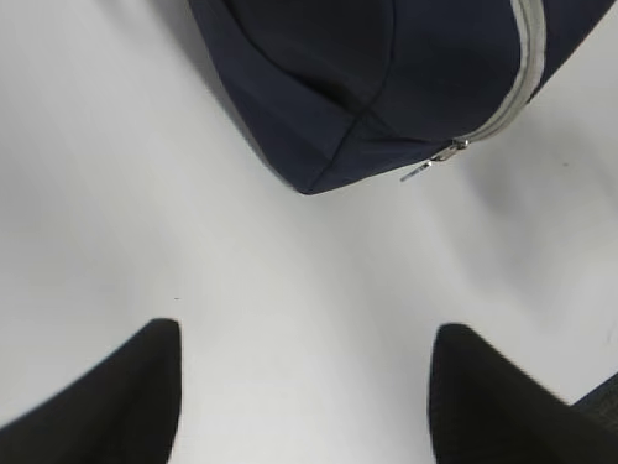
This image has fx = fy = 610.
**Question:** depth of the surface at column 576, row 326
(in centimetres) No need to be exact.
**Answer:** From the lens, the surface at column 576, row 326 is about 39 centimetres away.

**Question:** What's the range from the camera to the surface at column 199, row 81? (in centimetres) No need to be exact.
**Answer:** The z-distance from the camera to the surface at column 199, row 81 is 37 centimetres.

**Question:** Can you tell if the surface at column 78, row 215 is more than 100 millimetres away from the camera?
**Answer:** Yes

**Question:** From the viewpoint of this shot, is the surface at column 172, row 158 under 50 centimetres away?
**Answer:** Yes

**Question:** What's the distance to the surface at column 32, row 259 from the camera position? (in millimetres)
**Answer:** Measured from the camera, the surface at column 32, row 259 is 327 millimetres away.

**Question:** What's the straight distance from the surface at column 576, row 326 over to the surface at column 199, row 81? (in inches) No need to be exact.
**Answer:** The direct distance between the surface at column 576, row 326 and the surface at column 199, row 81 works out to 11 inches.

